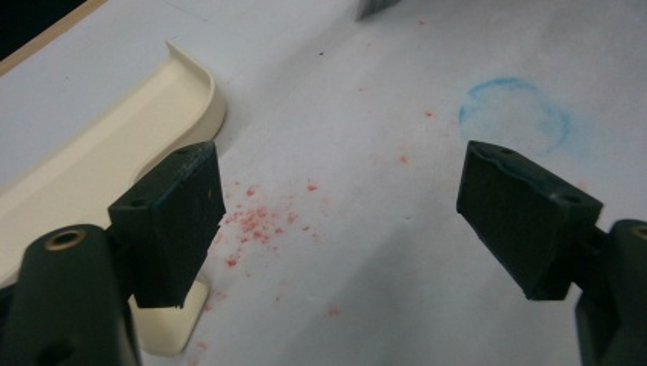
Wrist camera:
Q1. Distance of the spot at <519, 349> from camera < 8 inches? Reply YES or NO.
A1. YES

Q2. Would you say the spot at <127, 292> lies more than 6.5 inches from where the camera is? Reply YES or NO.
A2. NO

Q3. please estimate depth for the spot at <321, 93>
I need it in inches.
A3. 7.5

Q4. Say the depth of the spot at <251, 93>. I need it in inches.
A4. 8.1

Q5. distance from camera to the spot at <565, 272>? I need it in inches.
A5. 2.9

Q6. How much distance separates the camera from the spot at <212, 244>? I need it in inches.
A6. 6.2

